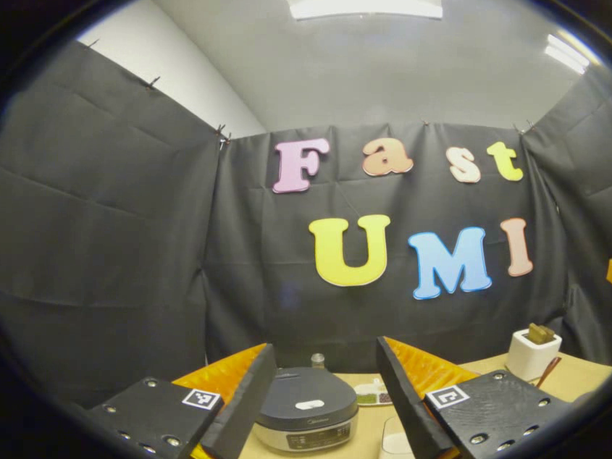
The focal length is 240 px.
pixel 363,171 to pixel 465,304 depth separation (m): 0.313
pixel 498,235-pixel 227,67 closer to camera: pixel 498,235
depth reading for pixel 404,202 (m): 0.938
deeper object, pixel 278,352 vs pixel 193,105: pixel 193,105
